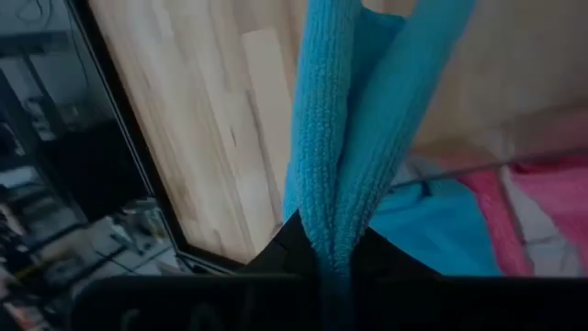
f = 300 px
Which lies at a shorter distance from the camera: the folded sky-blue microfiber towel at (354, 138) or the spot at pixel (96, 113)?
the folded sky-blue microfiber towel at (354, 138)
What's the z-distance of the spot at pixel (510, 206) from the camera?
0.209 m
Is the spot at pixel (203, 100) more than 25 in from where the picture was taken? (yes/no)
no
